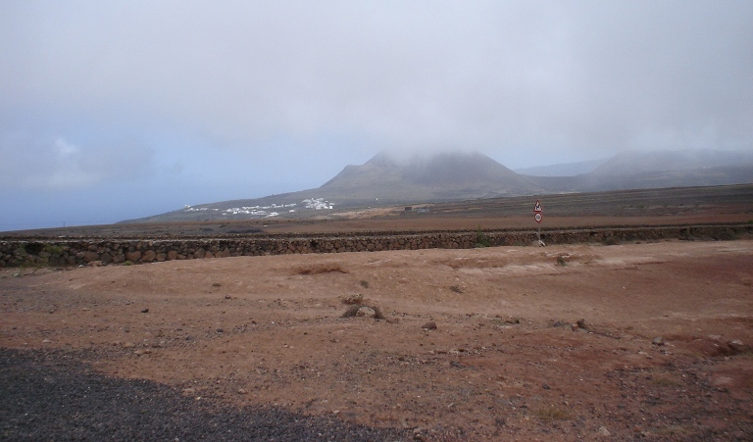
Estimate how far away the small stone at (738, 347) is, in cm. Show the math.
Edge pixels: (727, 350), (752, 347)
Actual span ~ 40.7 cm
Span in pixels = sqrt((752 - 727)**2 + (350 - 347)**2) = 25 px
Focal length ~ 460 px
Distance = focal length * actual span / span in pixels = 460 * 40.7 / 25 = 748.9 cm
